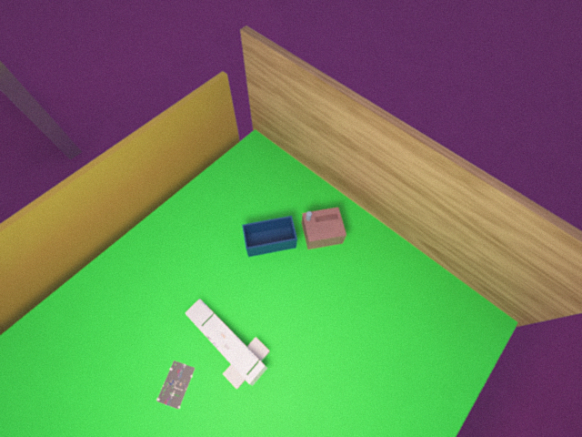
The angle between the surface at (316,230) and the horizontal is 0 degrees.
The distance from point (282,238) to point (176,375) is 40.9 centimeters.
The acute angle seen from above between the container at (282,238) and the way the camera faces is 76 degrees.
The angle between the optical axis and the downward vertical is 26 degrees.
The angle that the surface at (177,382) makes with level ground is 0 degrees.
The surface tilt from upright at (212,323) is 78 degrees.
